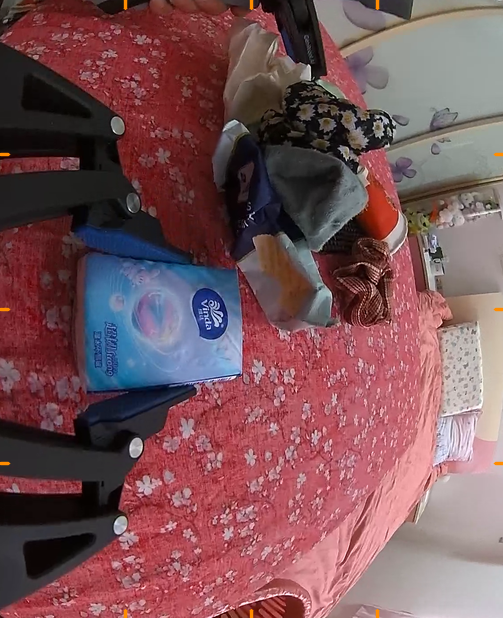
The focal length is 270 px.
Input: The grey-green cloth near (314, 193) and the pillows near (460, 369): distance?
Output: Around 197.3 cm.
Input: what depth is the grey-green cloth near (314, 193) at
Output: Around 11.3 cm.
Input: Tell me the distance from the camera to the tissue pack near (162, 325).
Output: Around 9.2 cm.
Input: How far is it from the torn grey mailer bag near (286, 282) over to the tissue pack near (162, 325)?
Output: Around 6.2 cm.
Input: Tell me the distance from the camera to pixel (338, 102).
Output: Around 10.2 cm.
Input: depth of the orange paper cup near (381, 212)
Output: Around 22.6 cm.
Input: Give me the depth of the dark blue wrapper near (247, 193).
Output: Around 12.1 cm.
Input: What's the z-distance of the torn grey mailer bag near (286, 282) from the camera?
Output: Around 12.9 cm.
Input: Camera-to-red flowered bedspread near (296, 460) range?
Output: Around 16.6 cm.
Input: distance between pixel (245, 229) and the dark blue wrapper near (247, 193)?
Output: Around 1.8 cm.
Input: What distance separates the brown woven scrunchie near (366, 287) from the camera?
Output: Around 19.0 cm.
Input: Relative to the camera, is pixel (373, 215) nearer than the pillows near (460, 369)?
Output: Yes.
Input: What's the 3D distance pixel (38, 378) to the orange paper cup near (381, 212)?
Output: Around 27.7 cm.
